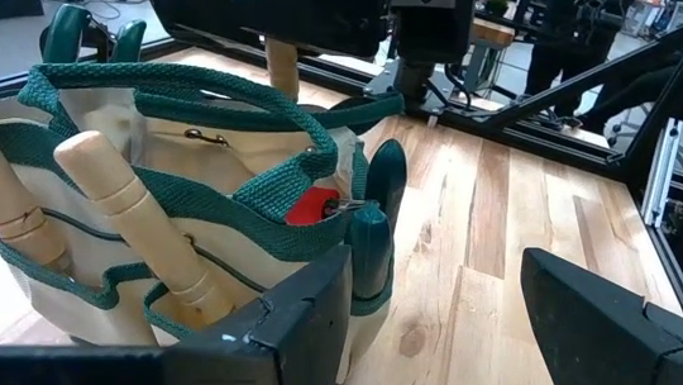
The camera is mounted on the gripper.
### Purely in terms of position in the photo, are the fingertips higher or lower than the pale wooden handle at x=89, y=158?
lower

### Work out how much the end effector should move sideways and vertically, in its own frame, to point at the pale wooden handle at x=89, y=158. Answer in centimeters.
9.5 cm left; 2.8 cm up

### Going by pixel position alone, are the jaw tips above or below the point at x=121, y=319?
above

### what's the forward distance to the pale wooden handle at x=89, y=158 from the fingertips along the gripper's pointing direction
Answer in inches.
approximately 0.5 in

